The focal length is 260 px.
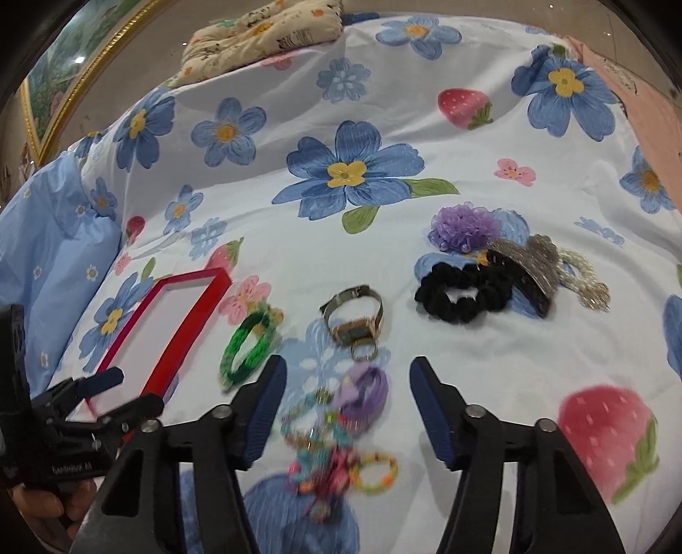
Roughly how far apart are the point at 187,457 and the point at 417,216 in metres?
0.345

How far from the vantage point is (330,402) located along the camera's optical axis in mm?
195

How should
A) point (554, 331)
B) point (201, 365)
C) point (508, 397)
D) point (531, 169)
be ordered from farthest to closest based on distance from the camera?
point (531, 169), point (201, 365), point (554, 331), point (508, 397)

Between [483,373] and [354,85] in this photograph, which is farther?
[354,85]

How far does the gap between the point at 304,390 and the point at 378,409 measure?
65mm

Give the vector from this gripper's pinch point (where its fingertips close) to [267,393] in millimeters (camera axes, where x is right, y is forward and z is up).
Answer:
(-31, -37, -2)

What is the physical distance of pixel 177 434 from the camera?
0.214 ft

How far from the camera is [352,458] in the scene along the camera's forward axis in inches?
6.02

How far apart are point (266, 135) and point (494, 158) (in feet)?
1.500

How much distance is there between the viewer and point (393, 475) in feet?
0.460

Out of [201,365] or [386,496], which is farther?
[201,365]

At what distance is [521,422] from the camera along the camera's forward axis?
5.48 inches

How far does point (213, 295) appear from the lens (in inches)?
12.81

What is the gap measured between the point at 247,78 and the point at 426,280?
21.56 inches

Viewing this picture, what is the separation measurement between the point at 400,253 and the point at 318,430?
0.671 ft

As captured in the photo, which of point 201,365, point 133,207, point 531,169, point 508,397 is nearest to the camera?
point 508,397

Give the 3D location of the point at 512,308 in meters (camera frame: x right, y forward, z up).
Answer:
(0.149, 0.201, -0.014)

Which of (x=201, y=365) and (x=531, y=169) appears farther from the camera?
(x=531, y=169)

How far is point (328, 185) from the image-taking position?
17.34 inches

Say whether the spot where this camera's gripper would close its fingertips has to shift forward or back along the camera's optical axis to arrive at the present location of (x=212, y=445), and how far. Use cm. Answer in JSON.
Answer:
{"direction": "back", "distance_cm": 6.9}

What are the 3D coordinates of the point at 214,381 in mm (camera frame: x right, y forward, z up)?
(-134, 232, -90)

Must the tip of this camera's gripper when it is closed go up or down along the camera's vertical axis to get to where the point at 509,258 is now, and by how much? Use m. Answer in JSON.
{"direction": "up", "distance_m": 0.070}

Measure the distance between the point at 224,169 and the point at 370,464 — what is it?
605 mm

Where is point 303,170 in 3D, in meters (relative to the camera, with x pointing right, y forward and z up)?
(-0.086, 0.481, 0.245)

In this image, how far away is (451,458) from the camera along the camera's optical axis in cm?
6.3

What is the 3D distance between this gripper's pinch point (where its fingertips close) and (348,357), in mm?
94

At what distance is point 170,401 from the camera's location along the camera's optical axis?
22.2cm
